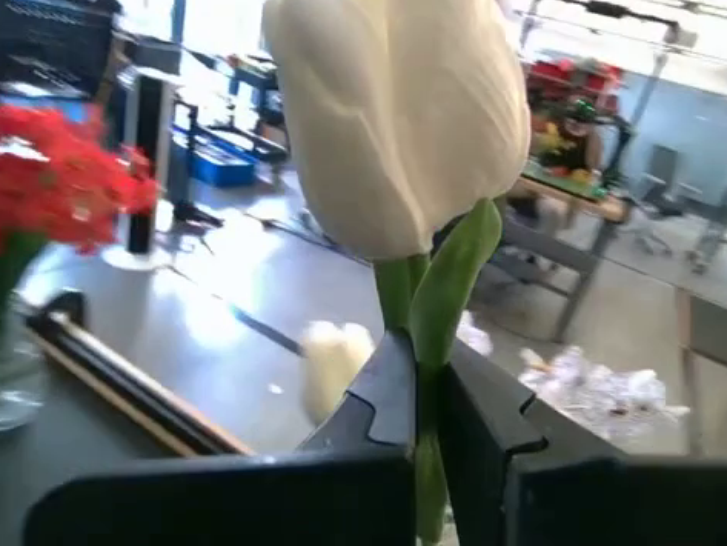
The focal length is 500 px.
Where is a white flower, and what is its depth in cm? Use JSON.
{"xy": [401, 74], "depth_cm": 8.9}
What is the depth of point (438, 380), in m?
0.09
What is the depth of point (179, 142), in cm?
327.6
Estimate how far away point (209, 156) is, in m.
3.85
